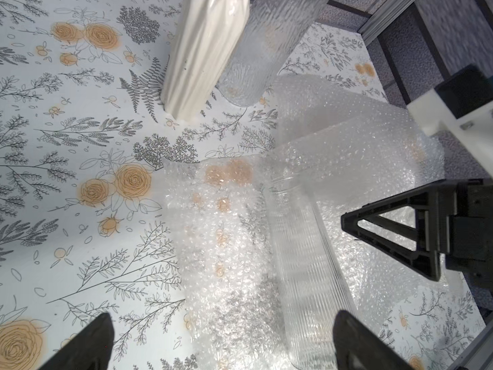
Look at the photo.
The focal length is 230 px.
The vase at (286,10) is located twenty-nine centimetres from the end effector's fingertips.
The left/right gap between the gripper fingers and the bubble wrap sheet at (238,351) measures two centimetres to the right.
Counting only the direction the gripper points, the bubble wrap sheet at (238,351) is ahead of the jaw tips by ten centimetres.
